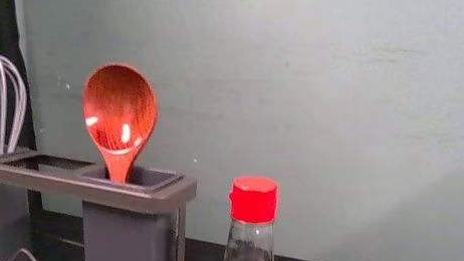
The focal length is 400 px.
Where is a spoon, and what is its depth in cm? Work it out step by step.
Location: (120, 102)
Endpoints: (85, 123), (154, 123)
Span in the image = 154 − 85 = 69 px
True span ≈ 5.5 cm
Depth = focal length × true span / span in the image = 400 × 5.5 / 69 = 31.9 cm
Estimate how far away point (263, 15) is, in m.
0.74
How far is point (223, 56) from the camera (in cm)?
78.6
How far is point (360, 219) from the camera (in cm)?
78.6
